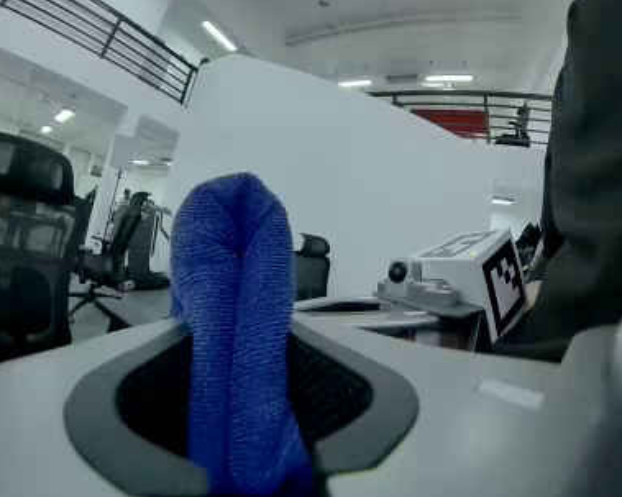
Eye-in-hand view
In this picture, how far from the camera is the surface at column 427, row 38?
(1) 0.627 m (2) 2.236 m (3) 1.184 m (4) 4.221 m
(4) 4.221 m
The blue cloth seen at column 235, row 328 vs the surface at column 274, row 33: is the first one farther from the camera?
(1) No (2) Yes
(1) No
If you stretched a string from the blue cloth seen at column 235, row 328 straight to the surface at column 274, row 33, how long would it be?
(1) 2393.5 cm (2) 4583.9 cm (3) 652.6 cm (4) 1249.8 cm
(3) 652.6 cm
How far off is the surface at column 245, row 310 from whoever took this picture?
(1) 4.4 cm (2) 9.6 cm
(2) 9.6 cm
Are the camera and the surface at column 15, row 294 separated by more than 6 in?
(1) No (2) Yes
(2) Yes
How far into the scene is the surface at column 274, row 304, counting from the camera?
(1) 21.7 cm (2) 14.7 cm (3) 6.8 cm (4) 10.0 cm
(4) 10.0 cm
